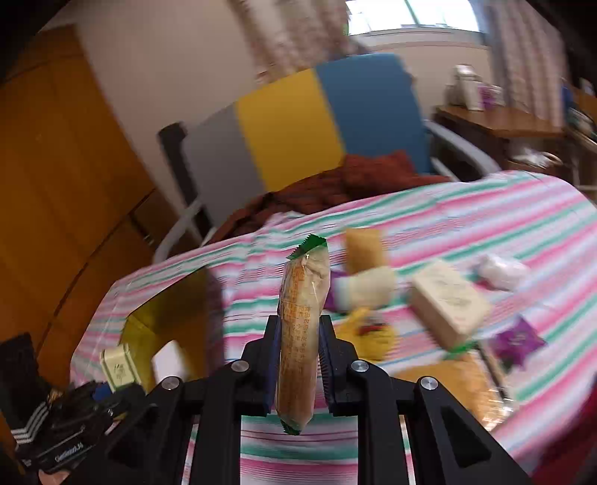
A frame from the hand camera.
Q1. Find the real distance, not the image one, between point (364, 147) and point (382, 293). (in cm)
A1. Best guess: 76.4 centimetres.

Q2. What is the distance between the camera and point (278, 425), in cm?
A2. Point (278, 425) sits about 21.3 centimetres away.

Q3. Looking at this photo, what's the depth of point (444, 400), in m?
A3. Estimated at 0.051 metres.

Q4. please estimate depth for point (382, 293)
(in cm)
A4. It's 25.6 centimetres away.

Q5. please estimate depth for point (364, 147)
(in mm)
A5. It's roughly 812 millimetres from the lens.

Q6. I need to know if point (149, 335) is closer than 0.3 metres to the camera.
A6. no

